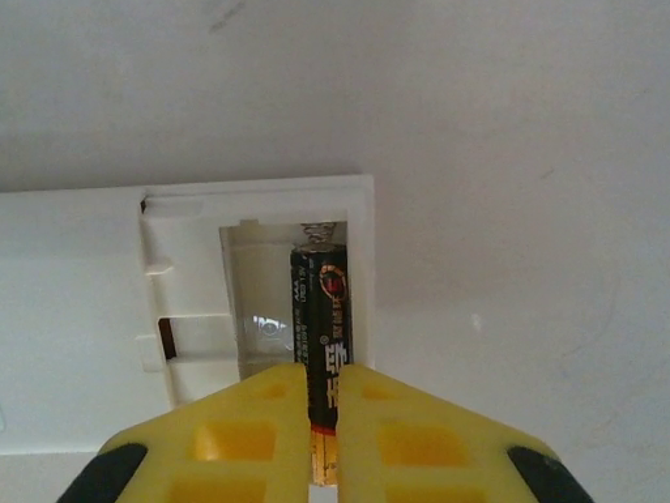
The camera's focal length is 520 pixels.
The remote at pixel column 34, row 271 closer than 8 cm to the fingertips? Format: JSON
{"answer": true}
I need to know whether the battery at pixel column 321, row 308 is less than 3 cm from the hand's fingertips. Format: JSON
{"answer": true}
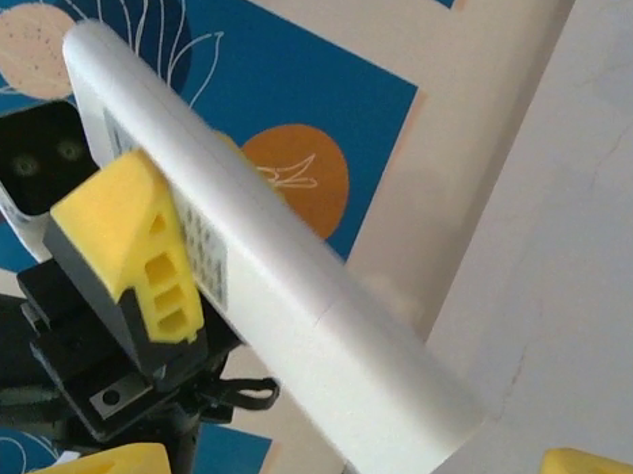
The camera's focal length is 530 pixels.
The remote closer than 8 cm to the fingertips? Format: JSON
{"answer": true}
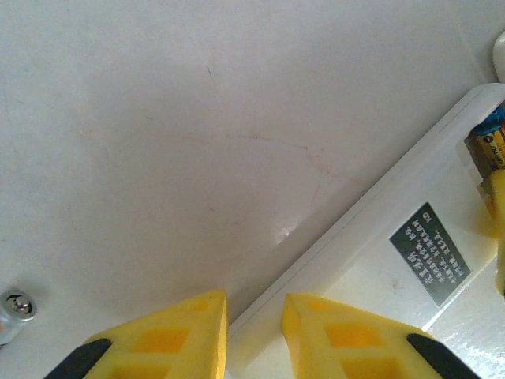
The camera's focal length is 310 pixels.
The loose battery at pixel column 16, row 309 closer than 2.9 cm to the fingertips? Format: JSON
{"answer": false}
